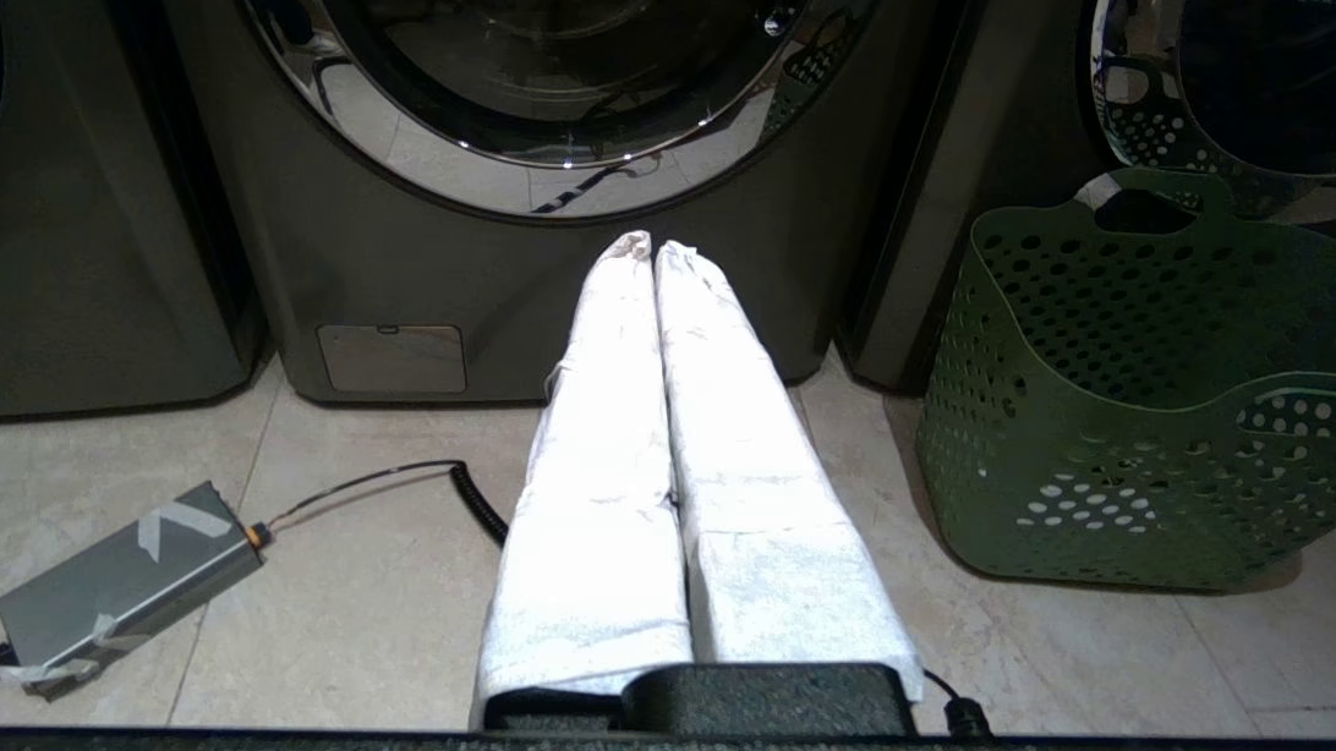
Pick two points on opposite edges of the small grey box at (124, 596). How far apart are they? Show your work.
Physical span ≈ 10.7 cm
Endpoints: (94, 544), (148, 638)
Span in the image = √((148 - 94)² + (638 - 544)²) = 108 px
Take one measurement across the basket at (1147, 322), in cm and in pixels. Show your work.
Physical span ≈ 40.7 cm
Endpoints: (1133, 583), (1156, 171)
Span in the image = √((1156 - 1133)² + (583 - 171)²) = 413 px
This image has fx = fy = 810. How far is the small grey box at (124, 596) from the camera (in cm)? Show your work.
Depth = focal length · physical span / span in the image = 810 · 10.7 / 108 = 80.2 cm
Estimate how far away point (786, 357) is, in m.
0.977
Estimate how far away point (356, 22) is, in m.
0.660
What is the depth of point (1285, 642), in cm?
79.0
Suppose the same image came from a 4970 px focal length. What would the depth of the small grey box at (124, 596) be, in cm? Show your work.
Depth = focal length · physical span / span in the image = 4970 · 10.7 / 108 = 492.4 cm
